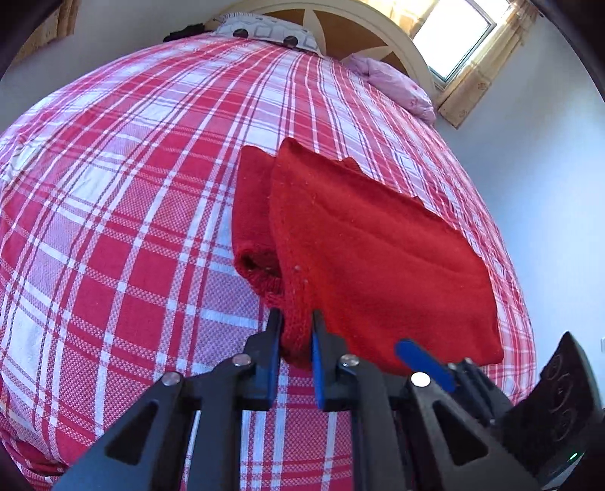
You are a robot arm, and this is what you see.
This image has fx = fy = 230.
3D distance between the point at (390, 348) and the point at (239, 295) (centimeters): 13.3
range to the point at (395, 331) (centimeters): 18.7
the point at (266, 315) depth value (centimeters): 16.9
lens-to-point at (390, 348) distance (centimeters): 17.6
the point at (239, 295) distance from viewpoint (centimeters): 16.9
